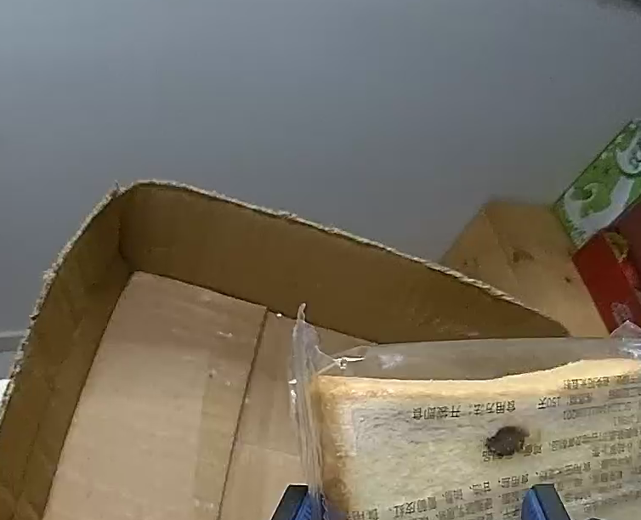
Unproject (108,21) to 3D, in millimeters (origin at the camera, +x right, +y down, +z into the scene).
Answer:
(-230, -256, 480)

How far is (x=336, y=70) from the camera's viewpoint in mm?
596

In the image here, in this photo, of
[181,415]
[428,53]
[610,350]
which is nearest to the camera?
[610,350]

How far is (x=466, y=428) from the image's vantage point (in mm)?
107

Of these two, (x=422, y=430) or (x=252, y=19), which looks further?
(x=252, y=19)

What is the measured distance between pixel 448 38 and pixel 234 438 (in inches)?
20.79

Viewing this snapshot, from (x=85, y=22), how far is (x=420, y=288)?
457 mm

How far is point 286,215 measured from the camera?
0.24 metres

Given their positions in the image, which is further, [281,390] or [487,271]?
[487,271]

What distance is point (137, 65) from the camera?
0.53m

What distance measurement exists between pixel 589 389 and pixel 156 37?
54.1cm

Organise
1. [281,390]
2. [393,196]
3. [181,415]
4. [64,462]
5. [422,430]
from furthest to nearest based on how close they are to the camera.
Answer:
1. [393,196]
2. [281,390]
3. [181,415]
4. [64,462]
5. [422,430]

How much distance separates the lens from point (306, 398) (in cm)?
11.1

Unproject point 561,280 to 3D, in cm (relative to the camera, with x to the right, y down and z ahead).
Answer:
(38.1, 2.4, 77.3)

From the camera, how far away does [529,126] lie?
2.345 ft

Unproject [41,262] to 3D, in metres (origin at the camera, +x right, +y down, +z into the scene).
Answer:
(-0.434, -0.017, 0.731)

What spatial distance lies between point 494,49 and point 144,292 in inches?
20.87

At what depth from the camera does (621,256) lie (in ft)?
2.41

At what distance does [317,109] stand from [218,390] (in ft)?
1.54

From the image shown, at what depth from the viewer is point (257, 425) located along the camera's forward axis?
23.8 cm

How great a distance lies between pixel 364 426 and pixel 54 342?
15.1 centimetres

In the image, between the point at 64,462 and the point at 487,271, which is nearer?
the point at 64,462

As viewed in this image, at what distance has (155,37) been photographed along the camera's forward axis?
1.674 feet
